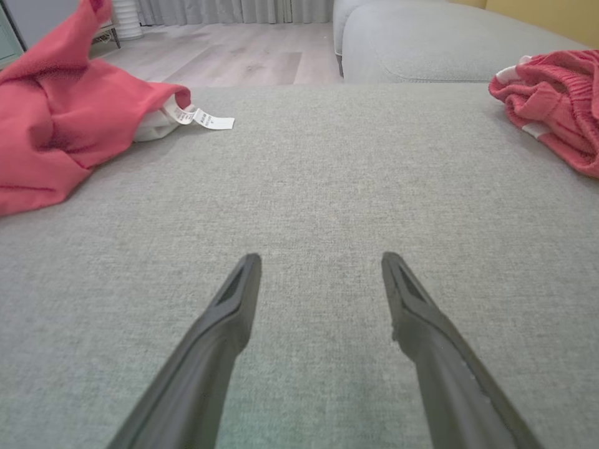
Operator: Estimate the camera's range to point (x=19, y=355). Measure in millimetres. Return JSON.
Robot: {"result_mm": 136}
Operator: In this picture, how far from the camera is point (x=349, y=351)? Measure in millimetres. Return JSON.
Robot: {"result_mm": 125}
Operator: Camera-to-point (x=72, y=358) range? Measure in millimetres. Return JSON.
Robot: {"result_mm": 133}
Operator: Okay, how far behind point (x=531, y=299) does point (x=115, y=55) sit? Measure in millimetres. Return JSON.
Robot: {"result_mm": 2184}
Operator: From the camera, how far is point (x=103, y=305)? Measure in millimetres. Return JSON.
Robot: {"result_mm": 150}
Operator: How far is point (x=103, y=305) located from point (x=115, y=55)? Measure in millimetres. Return JSON.
Robot: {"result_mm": 2803}
Operator: Find the depth of point (x=53, y=16). Measure in millimetres. Return JSON.
Robot: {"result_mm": 1865}
